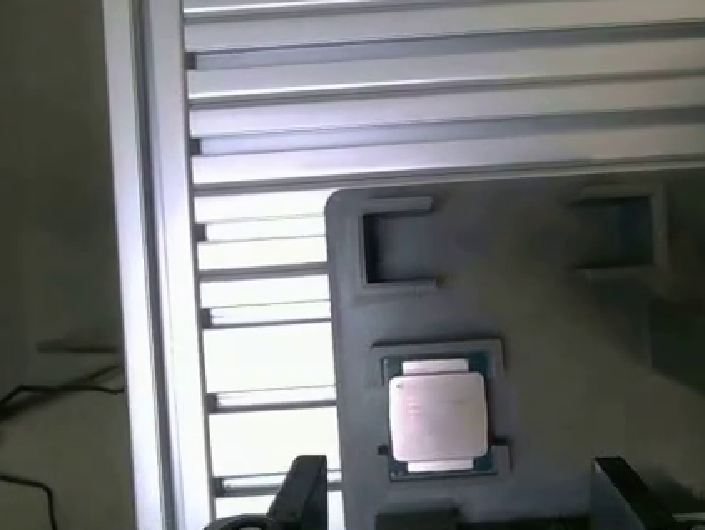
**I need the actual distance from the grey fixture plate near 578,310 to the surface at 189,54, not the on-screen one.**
Estimated: 21.4 cm.

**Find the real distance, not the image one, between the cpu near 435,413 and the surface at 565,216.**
I'd say 10.5 cm.

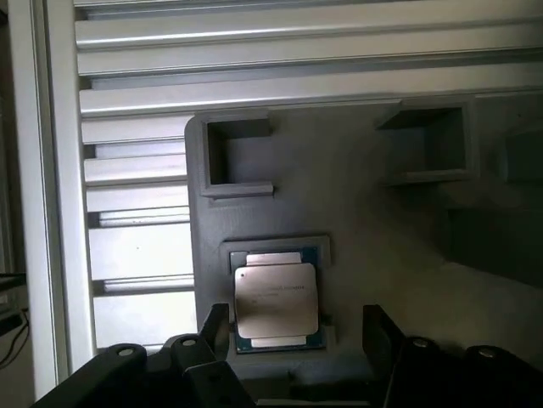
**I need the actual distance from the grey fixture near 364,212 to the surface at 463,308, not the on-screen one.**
Estimated: 7.8 cm.

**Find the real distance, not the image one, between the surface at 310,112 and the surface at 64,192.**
I'd say 14.8 cm.

